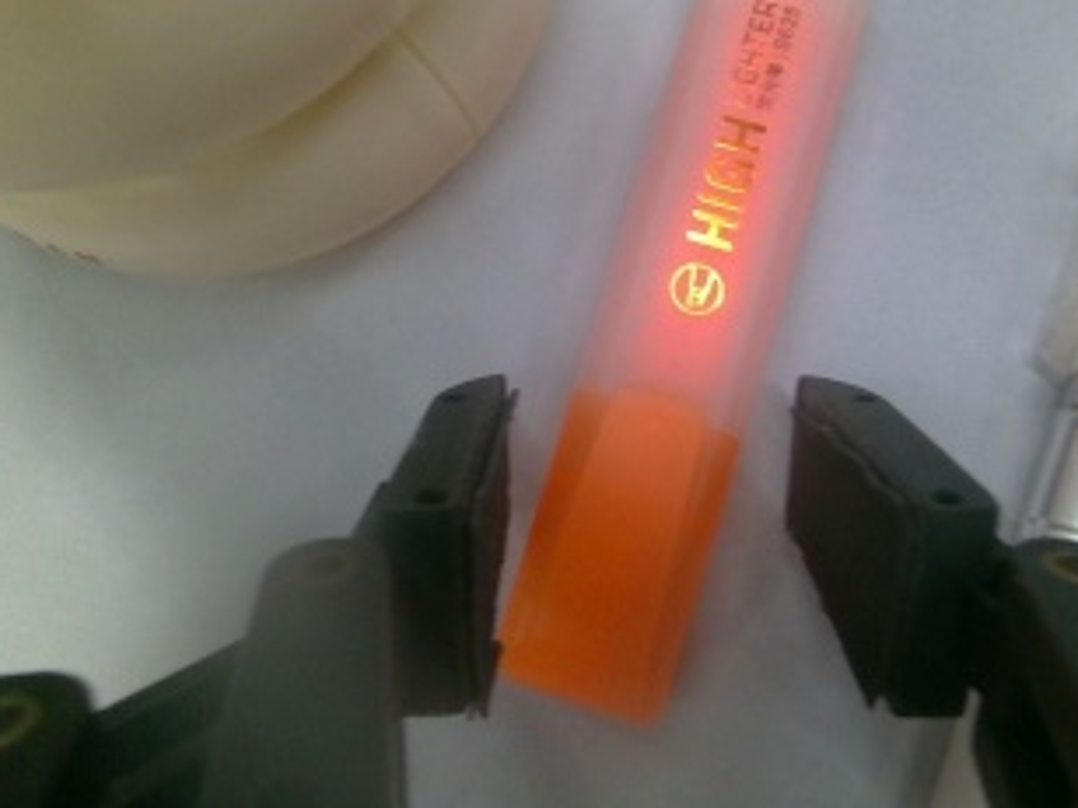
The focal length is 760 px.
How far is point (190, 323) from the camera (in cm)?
12.2
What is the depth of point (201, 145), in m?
0.081
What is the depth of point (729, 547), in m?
0.110
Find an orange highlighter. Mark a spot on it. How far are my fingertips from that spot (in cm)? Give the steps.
Where the fingertips would meet: at (643, 431), depth ~ 11.2 cm
Orange highlighter: at (596, 620), depth ~ 9.7 cm
Forward = object depth - fingertip depth = 9.7 - 11.2 = -1.5 cm
Right of the fingertips ~ -0.7 cm
Down from the fingertips ~ 2.3 cm
Straight-line distance = sqrt(forward**2 + right**2 + down**2) = sqrt((-1.5)**2 + (-0.7)**2 + 2.3**2) = 2.8 cm
